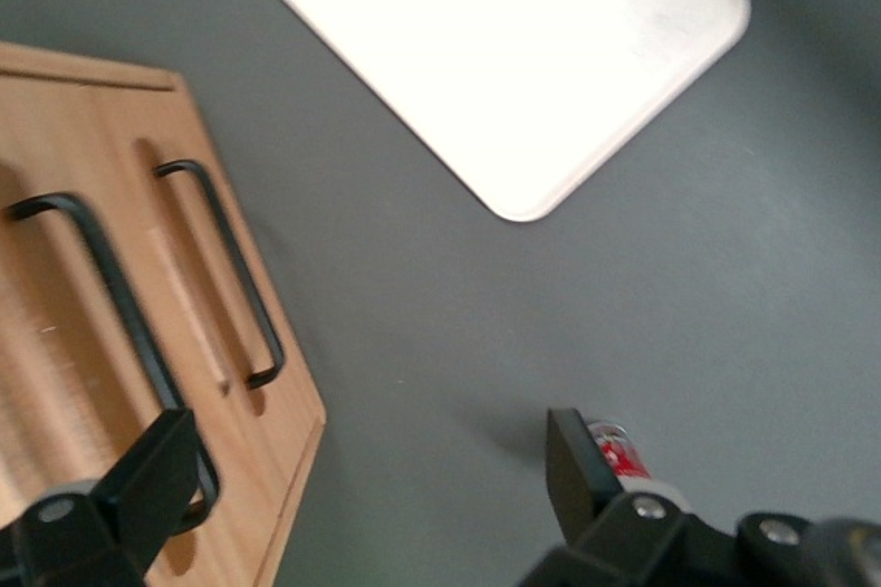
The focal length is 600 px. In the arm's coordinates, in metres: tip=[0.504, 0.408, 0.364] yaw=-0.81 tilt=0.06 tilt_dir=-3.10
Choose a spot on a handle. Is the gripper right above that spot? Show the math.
Handle: pixel (259, 378)
Spot straight below the gripper: (410, 200)
Error right in the image ≈ -0.105 m
Error up in the image ≈ -0.106 m
Image right, in the arm's axes = (cos(yaw), sin(yaw)) = (cos(-0.81), sin(-0.81)) = (0.689, -0.724)
Image up, in the arm's axes = (-sin(yaw), cos(yaw)) = (0.724, 0.689)
Move = error right · image right + error up · image up = -0.105 · (0.689, -0.724) + (-0.106) · (0.724, 0.689) = (-0.149, 0.003) m
Goal = tip + move = (0.504, 0.408) + (-0.149, 0.003) = (0.355, 0.411) m
Length of the move = √((-0.149)² + 0.003²) = 0.149 m
Lined up (within 0.02 m)? 0.149 ≥ 0.02, so no
